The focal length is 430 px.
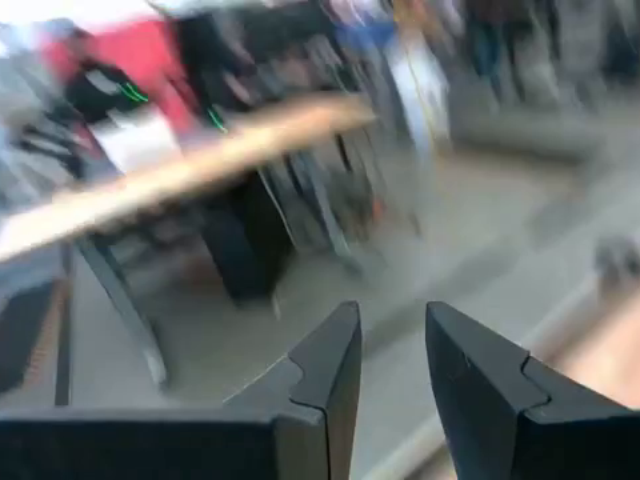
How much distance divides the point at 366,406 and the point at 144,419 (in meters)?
1.825

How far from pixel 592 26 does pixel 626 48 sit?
1.752ft

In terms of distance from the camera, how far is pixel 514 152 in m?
3.575

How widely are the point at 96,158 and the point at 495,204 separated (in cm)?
253.5

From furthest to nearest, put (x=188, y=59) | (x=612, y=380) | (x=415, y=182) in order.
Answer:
(x=415, y=182) → (x=188, y=59) → (x=612, y=380)

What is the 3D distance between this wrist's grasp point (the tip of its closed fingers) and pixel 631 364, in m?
0.604

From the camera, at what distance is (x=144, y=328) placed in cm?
232.9

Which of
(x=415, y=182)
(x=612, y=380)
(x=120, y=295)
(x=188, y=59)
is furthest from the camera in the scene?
(x=415, y=182)

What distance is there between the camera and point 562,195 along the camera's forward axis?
274.6cm

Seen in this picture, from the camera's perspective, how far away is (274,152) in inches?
83.08

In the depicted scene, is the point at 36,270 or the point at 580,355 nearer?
the point at 580,355

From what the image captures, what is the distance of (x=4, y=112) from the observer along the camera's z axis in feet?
10.262

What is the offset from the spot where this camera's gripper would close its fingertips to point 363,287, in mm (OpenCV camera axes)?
(238, 255, 2394)

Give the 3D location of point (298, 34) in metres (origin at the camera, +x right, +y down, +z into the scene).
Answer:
(-0.152, -1.480, 3.130)

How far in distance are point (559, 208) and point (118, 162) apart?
2.637 m

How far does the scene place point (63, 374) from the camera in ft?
8.303

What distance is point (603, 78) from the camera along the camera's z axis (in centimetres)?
422.7

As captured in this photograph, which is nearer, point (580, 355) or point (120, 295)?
point (580, 355)

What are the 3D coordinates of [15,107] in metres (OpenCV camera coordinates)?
(-2.084, -0.911, 3.127)

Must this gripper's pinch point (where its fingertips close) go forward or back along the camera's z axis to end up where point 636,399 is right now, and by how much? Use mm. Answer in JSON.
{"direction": "forward", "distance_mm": 390}

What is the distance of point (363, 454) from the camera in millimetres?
1537

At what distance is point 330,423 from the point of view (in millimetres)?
62

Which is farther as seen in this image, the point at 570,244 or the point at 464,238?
the point at 464,238

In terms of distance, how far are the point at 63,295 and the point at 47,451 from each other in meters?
3.938

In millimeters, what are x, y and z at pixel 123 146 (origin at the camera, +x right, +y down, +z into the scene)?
(-1057, -508, 2424)

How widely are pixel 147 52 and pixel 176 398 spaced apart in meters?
2.175

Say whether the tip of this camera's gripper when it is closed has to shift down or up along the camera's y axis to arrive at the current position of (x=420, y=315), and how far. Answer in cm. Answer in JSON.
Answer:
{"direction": "down", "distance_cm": 35.8}
